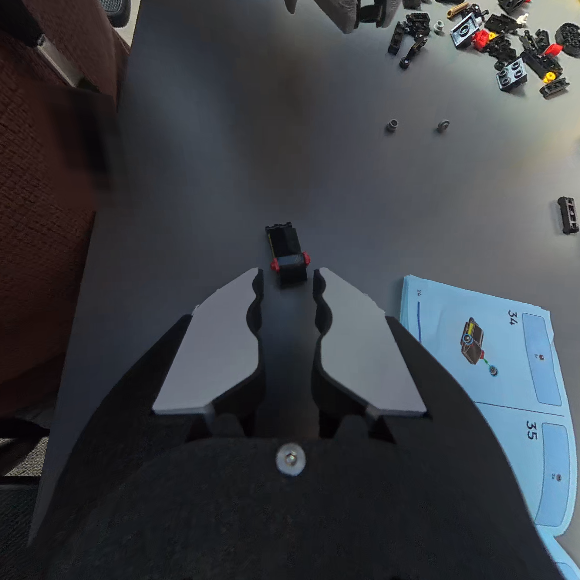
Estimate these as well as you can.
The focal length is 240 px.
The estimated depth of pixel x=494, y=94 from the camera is 20 cm.
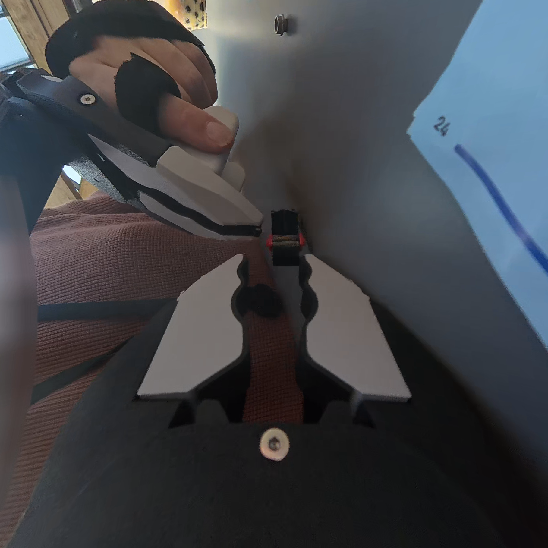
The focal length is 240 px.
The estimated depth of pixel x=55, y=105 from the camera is 11 cm.
